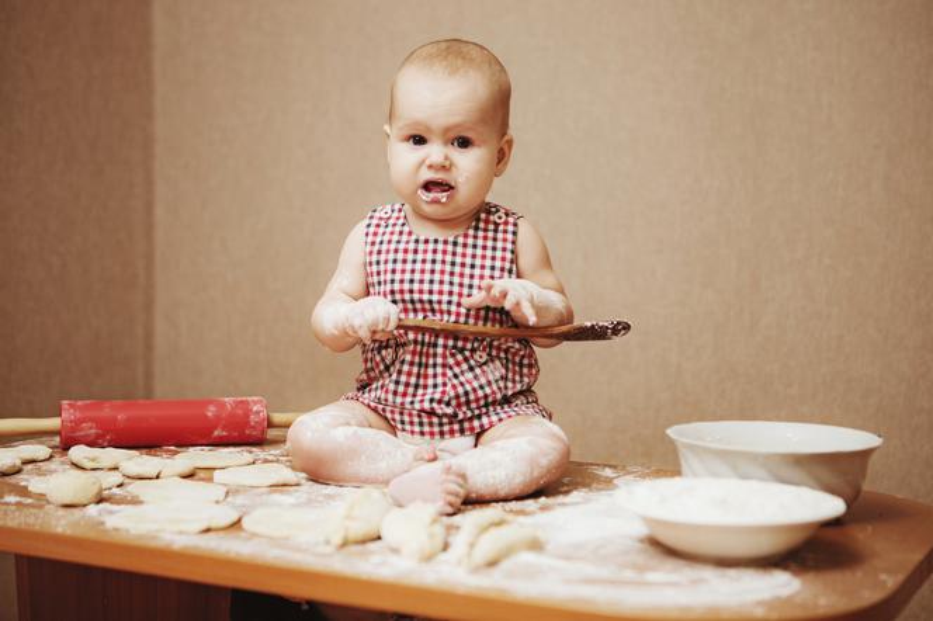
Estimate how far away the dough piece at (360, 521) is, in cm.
80.9
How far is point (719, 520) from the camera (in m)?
0.730
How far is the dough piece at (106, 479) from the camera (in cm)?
102.3
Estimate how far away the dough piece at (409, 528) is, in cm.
77.5
